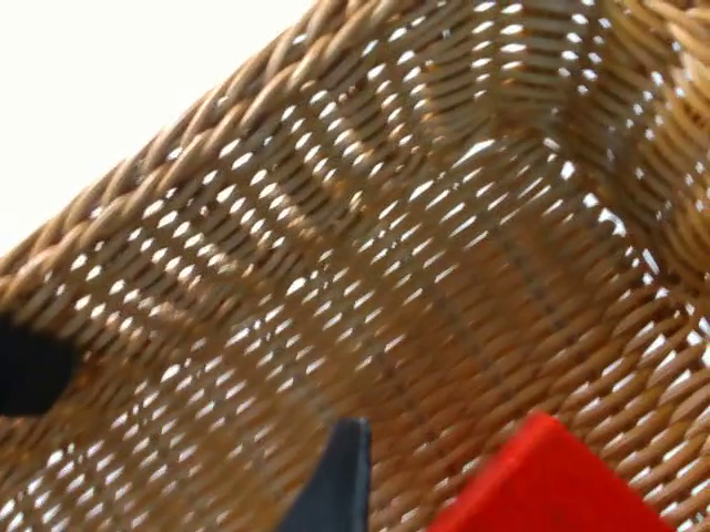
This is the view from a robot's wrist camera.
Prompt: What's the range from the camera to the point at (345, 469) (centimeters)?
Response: approx. 9.7 centimeters

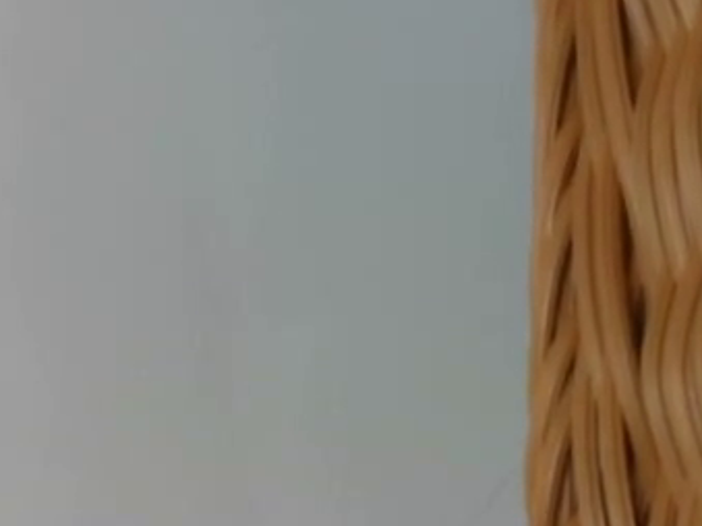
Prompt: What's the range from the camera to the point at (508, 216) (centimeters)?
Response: approx. 34.2 centimeters

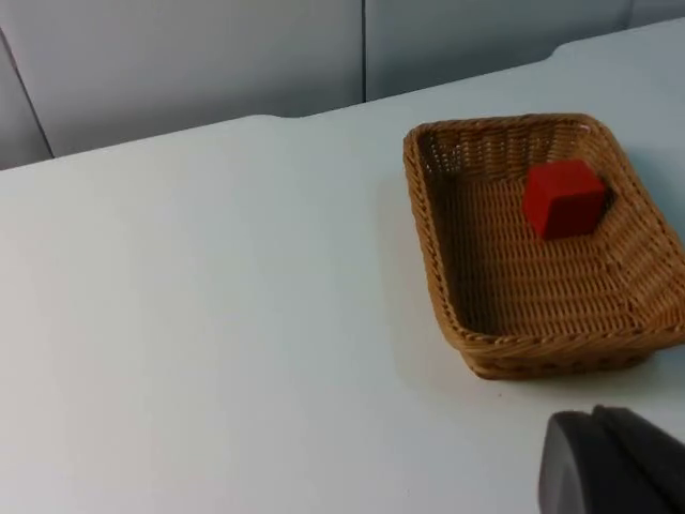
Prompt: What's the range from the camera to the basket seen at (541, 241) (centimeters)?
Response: approx. 61.5 centimeters

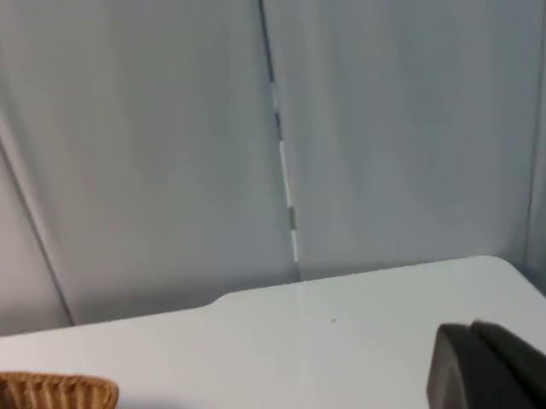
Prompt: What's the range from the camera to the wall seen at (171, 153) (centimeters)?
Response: approx. 79.7 centimeters

